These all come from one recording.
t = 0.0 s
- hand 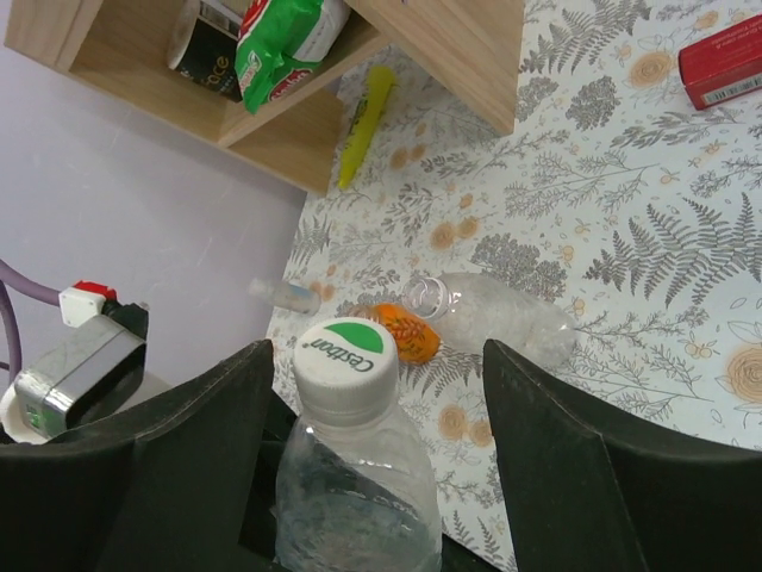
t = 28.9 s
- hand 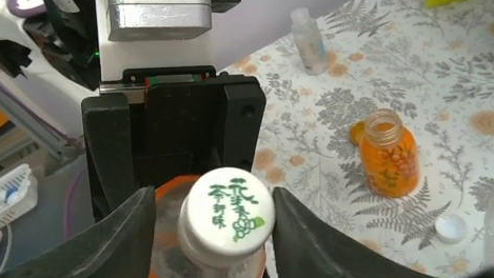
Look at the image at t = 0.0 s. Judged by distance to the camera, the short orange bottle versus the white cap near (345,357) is farther.
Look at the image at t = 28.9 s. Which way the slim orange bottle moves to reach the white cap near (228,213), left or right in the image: left.
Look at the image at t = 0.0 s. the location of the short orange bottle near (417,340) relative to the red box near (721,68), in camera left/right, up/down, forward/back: 23.5 cm to the left, 23.9 cm down and 17.0 cm forward
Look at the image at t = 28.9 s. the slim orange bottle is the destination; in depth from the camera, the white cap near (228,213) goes farther
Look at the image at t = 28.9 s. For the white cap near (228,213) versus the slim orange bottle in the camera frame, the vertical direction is down.
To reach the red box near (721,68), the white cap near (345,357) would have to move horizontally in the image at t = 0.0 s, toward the right.
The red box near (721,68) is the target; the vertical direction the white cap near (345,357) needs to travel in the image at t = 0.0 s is up.
